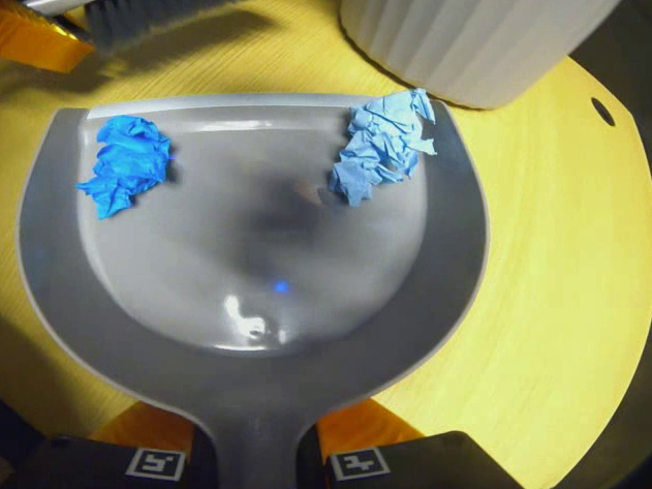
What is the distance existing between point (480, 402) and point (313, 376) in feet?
0.40

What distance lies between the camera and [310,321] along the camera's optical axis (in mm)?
143

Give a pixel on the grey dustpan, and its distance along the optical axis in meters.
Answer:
[249, 331], 0.137 meters

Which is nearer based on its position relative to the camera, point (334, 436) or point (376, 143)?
point (334, 436)

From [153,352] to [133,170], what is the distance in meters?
0.10

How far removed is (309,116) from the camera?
16.1 centimetres

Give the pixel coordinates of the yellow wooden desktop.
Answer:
(558, 279)

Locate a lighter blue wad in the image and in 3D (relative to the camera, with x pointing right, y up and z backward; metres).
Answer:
(381,142), at (0.030, 0.057, -0.158)

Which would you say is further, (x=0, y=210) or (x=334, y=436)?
(x=0, y=210)

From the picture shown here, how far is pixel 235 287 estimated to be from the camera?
0.464 ft

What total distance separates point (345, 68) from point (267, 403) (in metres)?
0.23

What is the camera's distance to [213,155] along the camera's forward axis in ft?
0.50

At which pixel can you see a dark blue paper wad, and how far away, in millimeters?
(125, 160), 133 millimeters

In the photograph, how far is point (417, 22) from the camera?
0.503ft

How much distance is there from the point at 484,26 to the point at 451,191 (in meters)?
0.11

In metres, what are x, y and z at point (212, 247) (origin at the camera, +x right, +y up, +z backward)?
(-0.051, -0.002, -0.144)

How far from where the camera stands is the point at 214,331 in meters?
0.13

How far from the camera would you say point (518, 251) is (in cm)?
19.2

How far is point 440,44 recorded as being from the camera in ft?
0.52

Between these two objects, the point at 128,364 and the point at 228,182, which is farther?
the point at 228,182

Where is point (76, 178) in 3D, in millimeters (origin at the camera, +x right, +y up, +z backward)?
(-125, 38, -130)
